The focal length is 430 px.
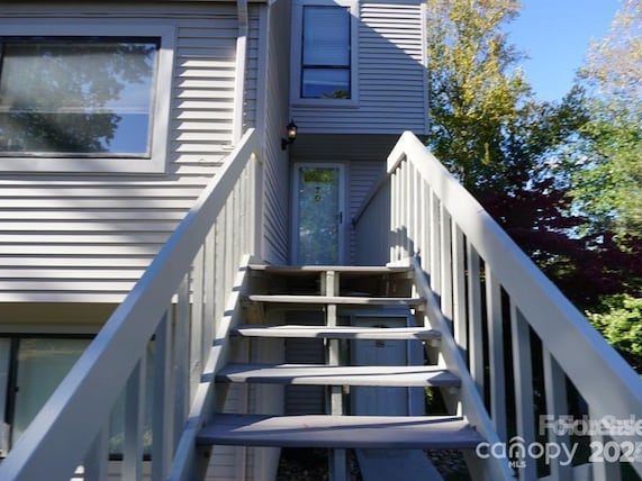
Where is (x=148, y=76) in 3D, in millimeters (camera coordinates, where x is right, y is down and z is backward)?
(-1292, -1229, -3246)

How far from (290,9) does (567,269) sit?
5.22m

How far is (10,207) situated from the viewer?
10.1 ft

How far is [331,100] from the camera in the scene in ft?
21.1

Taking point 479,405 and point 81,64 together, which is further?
point 81,64

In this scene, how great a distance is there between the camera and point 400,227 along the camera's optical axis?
3047 mm

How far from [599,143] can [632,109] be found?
99 centimetres

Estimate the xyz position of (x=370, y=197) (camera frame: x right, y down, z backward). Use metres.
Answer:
(0.51, -0.45, -4.52)

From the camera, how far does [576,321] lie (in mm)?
1074

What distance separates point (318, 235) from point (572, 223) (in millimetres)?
3327

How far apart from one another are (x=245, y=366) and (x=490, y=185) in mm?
9510

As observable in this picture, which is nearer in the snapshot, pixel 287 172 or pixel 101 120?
pixel 101 120

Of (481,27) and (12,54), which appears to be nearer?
(12,54)

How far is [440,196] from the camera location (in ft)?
6.88

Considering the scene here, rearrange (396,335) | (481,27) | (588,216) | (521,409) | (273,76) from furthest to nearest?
(481,27) > (588,216) > (273,76) > (396,335) > (521,409)

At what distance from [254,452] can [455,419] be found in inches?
71.6

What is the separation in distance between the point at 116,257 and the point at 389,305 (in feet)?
6.44

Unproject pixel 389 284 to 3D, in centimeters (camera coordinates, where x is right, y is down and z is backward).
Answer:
(49, 32, -312)

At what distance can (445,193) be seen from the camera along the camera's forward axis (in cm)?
203

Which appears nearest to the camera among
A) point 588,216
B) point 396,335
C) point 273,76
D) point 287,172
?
point 396,335

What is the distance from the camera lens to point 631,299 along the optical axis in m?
7.04

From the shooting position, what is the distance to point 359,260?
5.41 meters

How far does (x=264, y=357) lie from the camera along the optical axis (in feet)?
12.3
